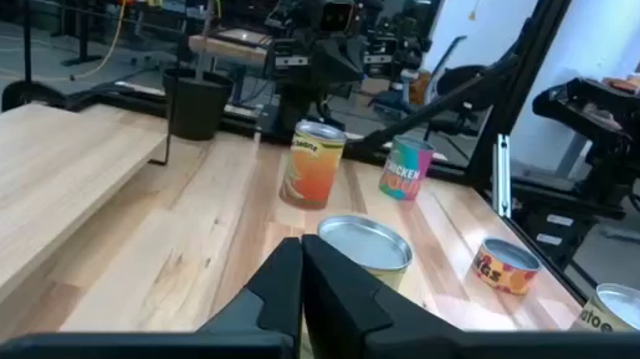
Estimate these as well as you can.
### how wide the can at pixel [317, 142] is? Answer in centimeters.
To fit around the can at pixel [317, 142], the fingers should spread 6cm.

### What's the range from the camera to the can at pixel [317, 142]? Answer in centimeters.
The can at pixel [317, 142] has a depth from the camera of 49cm.

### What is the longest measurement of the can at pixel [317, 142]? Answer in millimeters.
The longest measurement of the can at pixel [317, 142] is around 109mm.

